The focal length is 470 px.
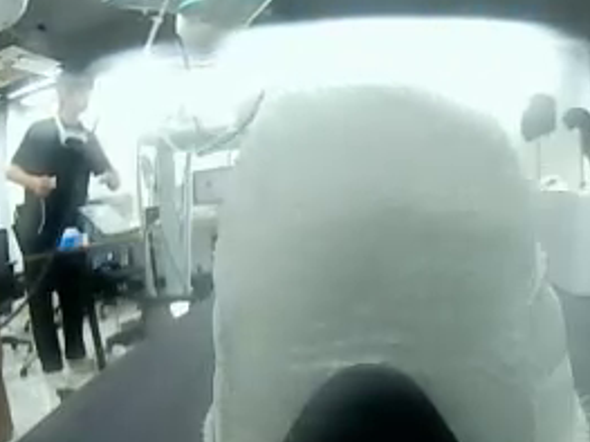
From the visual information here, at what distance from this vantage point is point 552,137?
171.59 inches

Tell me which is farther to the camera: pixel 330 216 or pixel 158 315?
pixel 158 315

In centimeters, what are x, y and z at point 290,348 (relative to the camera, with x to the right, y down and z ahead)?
(-0.1, 2.0, 7.3)

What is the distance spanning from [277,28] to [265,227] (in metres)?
4.760

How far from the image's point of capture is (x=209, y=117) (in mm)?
1935

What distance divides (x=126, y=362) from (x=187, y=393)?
9.4cm

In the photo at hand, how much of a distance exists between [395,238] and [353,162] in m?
0.013

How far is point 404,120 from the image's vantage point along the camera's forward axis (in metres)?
0.070

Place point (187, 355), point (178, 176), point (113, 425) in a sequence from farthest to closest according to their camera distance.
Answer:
point (178, 176) > point (187, 355) > point (113, 425)

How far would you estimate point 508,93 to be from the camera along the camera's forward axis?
14.308 feet

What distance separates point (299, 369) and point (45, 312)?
8.821ft

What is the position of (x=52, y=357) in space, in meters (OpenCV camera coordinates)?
(-1.420, 0.676, 2.389)

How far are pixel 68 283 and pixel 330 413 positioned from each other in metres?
2.638

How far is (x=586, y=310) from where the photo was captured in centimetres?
33.5

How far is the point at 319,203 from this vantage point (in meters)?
0.071

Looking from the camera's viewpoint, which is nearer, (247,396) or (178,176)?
(247,396)

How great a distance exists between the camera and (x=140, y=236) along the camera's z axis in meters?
2.256

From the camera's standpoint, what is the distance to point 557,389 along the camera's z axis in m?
0.074

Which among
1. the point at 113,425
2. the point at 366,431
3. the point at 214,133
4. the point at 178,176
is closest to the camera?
the point at 366,431

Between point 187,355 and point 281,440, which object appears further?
point 187,355

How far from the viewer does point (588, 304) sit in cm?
35.7

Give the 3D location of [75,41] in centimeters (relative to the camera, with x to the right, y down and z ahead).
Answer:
(-245.5, -204.8, 455.3)
